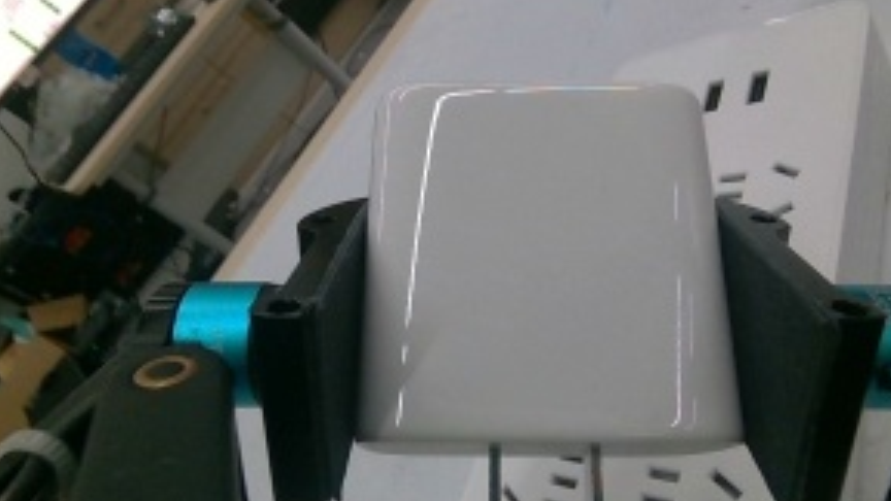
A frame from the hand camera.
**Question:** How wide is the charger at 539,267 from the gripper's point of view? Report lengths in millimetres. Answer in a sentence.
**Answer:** It's about 41 mm across.

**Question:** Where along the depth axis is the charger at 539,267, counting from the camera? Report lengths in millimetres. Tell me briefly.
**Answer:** 78 mm from the camera.

